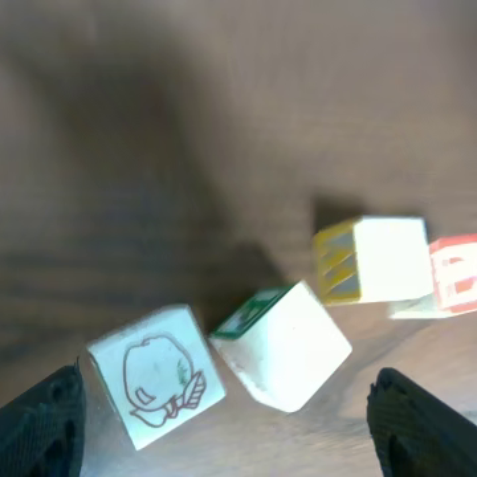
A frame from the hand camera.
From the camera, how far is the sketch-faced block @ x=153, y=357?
The depth is 12.2 cm.
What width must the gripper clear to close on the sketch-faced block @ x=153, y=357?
Roughly 3.0 cm.
